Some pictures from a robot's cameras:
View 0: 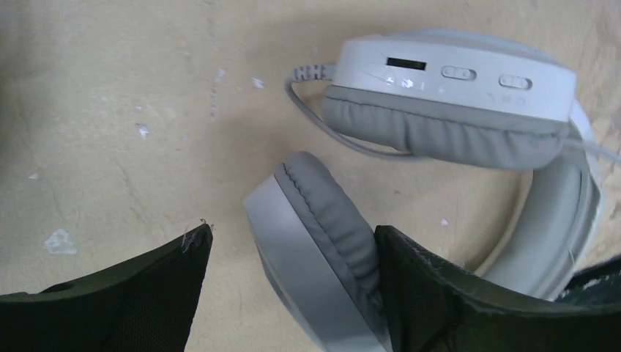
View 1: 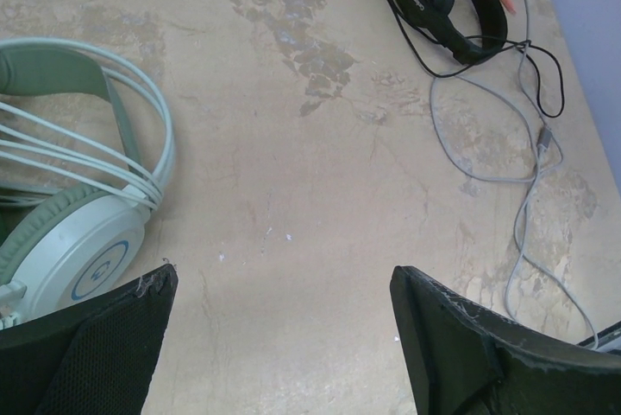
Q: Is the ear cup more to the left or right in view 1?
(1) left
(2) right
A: 1
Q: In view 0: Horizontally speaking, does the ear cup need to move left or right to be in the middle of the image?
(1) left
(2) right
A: 1
